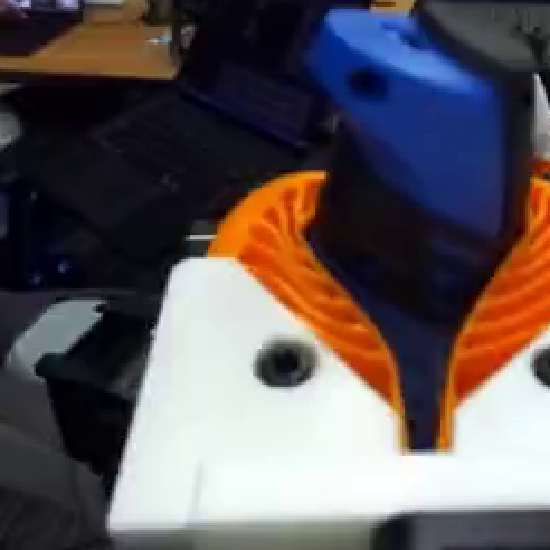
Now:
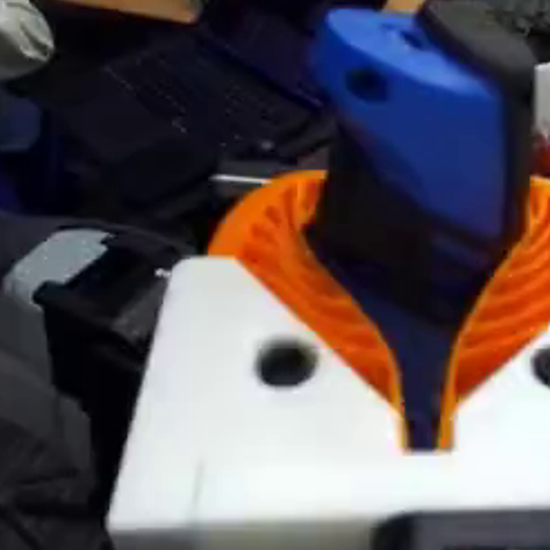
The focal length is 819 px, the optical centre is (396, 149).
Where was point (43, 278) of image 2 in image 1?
[43, 351]
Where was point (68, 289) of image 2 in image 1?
[68, 359]
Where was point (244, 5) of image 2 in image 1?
[220, 58]
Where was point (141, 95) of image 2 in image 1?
[130, 156]
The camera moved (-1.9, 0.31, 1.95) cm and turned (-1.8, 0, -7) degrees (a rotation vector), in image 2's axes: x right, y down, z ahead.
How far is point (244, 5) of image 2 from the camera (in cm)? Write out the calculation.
Match in image 1: (220, 58)
Lens distortion: small
Without the rotation = (220, 58) rotated by (1.8, 0, 7) degrees = (233, 11)
Shift in x = 233 − 244 = -11 px
Pixels from centre = 233 − 396 = -163 px
Depth = (focal length × move right − pixels from centre × move ahead) / shift = (819 × (-1.9) − (-163) × 1.95) / (-11) = (-1556.1 − (-317.85)) / (-11) = -1238.25 / (-11) = 112.6 cm
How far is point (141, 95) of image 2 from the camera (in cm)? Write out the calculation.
Match in image 1: (130, 156)
Lens distortion: small
Without the rotation = (130, 156) rotated by (1.8, 0, 7) degrees = (132, 98)
Shift in x = 132 − 141 = -9 px, too small to triangulate
Depth ≈ 103.4 cm
